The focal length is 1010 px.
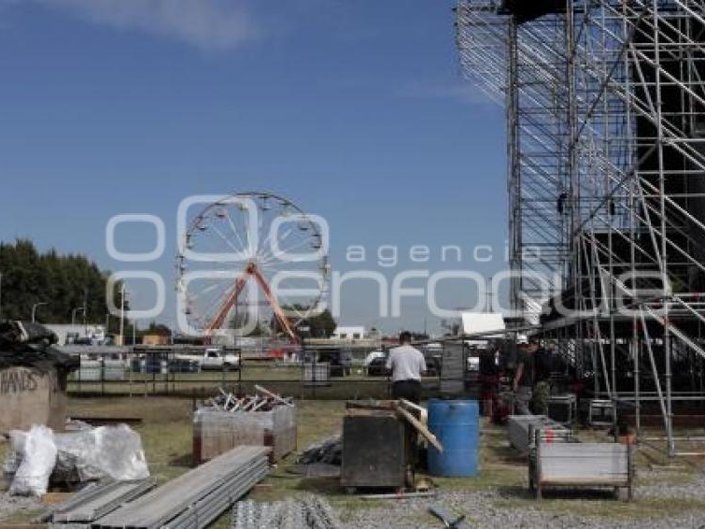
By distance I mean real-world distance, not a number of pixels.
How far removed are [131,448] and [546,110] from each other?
2216 cm

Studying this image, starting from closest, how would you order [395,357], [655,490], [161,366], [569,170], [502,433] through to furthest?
[655,490] → [395,357] → [502,433] → [569,170] → [161,366]

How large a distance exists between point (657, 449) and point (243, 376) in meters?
29.3

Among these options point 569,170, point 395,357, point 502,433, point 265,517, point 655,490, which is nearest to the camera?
point 265,517

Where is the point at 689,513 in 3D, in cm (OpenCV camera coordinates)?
(314, 232, 935)

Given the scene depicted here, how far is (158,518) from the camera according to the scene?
23.9 ft

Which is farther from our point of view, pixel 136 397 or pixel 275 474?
pixel 136 397

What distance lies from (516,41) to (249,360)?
879 inches

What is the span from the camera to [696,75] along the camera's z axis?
20228 millimetres

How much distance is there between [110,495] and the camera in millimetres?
9234

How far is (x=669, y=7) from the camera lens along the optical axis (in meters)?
22.8

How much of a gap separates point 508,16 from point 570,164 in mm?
9636

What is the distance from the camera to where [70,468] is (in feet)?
35.0

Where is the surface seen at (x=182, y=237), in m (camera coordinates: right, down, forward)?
(-7.65, -1.20, 45.61)

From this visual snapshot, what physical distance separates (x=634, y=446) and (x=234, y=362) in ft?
150

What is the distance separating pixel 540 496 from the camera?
10.1 m

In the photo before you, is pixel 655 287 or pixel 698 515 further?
pixel 655 287

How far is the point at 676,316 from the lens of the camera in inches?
671

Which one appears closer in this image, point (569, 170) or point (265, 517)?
point (265, 517)

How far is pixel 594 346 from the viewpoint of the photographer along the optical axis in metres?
18.7

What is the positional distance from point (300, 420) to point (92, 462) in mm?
9732

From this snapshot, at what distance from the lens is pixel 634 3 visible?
17.8 m

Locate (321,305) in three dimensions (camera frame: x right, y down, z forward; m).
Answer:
(-1.44, 1.90, 47.19)
